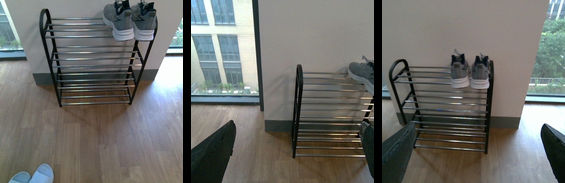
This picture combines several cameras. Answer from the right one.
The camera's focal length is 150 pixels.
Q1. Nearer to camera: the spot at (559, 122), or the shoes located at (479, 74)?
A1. the shoes located at (479, 74)

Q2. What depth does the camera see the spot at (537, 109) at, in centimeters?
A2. 128.9 cm

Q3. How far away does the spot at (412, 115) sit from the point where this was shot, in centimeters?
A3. 104.7 cm

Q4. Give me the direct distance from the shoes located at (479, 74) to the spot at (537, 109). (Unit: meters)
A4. 0.892 m

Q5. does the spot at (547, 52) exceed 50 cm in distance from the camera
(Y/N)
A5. Y

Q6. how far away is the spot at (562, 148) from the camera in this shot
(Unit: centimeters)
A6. 8.2 cm

